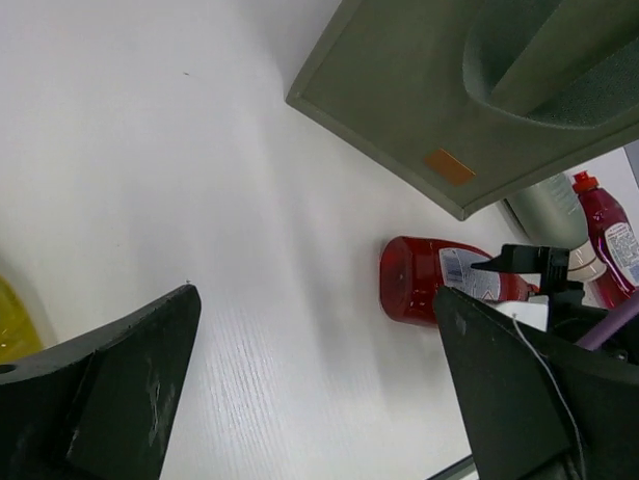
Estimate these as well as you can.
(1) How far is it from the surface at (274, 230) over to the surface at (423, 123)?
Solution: 17.2 centimeters
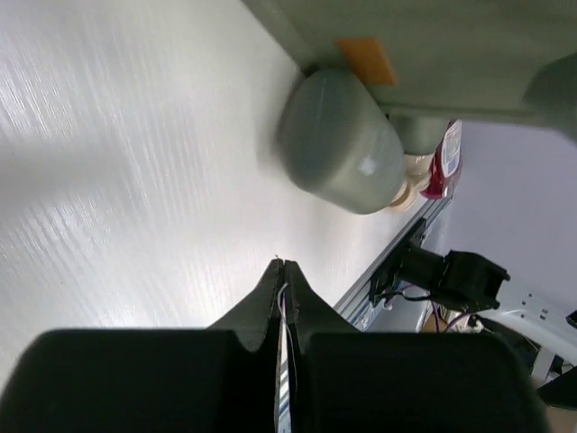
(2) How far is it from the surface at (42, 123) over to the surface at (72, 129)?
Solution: 1.1 centimeters
